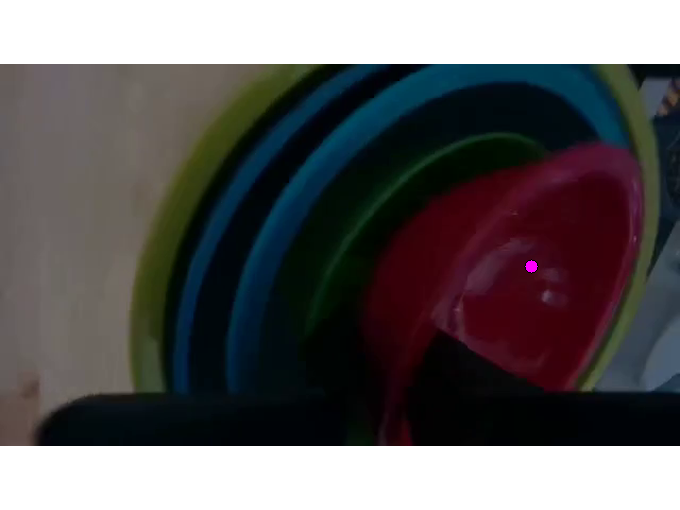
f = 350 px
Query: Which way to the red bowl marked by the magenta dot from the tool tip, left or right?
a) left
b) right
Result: b
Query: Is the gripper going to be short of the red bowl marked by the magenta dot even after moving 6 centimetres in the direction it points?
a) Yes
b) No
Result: b
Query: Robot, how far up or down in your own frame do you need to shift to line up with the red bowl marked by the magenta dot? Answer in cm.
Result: up 0.6 centimetres
